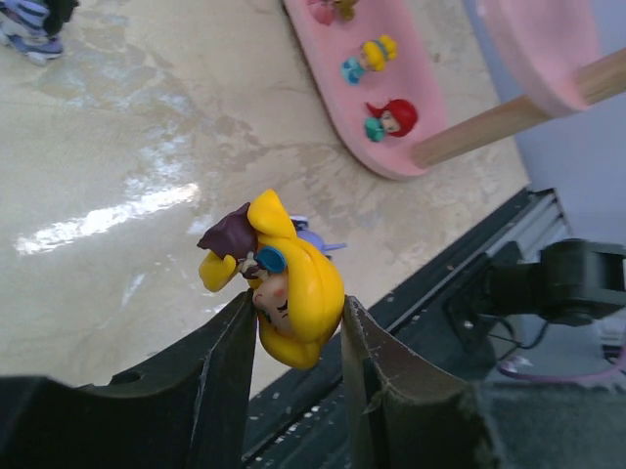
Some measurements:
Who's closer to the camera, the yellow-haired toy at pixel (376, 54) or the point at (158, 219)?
the point at (158, 219)
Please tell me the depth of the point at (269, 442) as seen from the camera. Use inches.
around 11.9 in
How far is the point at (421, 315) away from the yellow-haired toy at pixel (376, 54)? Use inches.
around 10.7 in
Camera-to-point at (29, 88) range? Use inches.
around 9.8 in
